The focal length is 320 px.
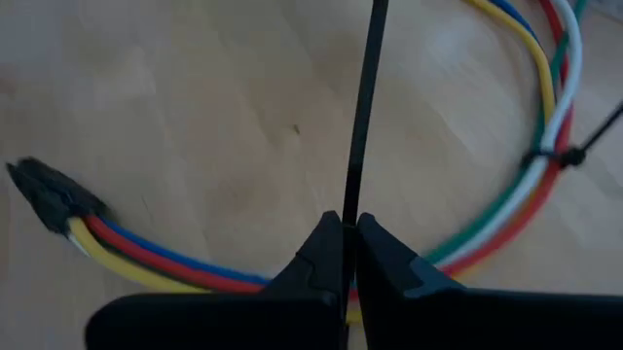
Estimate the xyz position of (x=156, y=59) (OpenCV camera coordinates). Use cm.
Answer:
(-8.8, -6.5, 17.6)

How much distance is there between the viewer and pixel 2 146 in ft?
0.507

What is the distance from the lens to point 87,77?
171 millimetres

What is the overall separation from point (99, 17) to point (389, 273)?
0.222m

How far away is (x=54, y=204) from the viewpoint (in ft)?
0.450

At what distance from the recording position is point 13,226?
140mm

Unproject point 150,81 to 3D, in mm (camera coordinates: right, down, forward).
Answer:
(-89, -51, 171)

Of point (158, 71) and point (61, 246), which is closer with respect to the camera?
point (61, 246)

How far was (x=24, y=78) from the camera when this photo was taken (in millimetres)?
170

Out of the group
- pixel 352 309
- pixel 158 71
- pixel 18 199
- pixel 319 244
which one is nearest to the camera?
pixel 319 244

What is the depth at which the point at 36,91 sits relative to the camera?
0.167 meters

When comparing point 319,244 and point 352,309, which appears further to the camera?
point 352,309

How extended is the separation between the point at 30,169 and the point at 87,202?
35mm

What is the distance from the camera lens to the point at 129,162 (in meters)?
0.153

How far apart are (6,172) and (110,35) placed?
9.1cm

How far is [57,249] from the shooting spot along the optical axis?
13.7cm

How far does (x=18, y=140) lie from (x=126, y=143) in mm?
53

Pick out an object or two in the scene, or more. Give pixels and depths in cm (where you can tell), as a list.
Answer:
- thin black zip-tie strap (365, 107)
- cables (506, 210)
- small dark connector (44, 194): 13.9 cm
